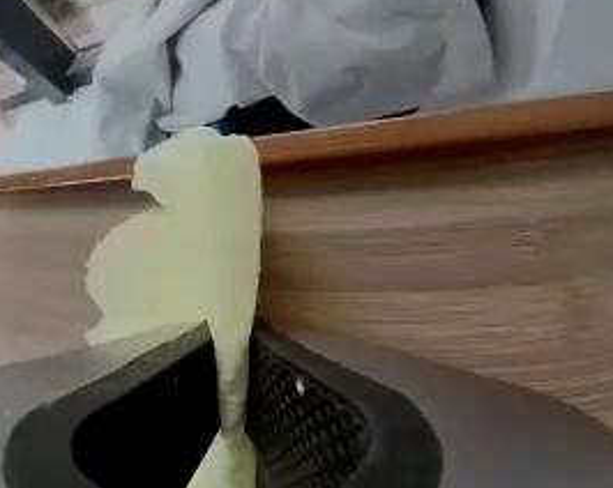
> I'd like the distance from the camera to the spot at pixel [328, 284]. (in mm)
It's roughly 124 mm from the lens.
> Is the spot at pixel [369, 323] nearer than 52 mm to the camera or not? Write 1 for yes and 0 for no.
0
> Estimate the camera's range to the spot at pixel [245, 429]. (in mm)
112 mm from the camera.
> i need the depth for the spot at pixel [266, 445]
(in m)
Somewhere near 0.105 m.
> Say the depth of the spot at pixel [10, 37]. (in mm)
It's 487 mm away.
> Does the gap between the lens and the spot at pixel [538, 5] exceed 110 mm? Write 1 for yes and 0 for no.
1
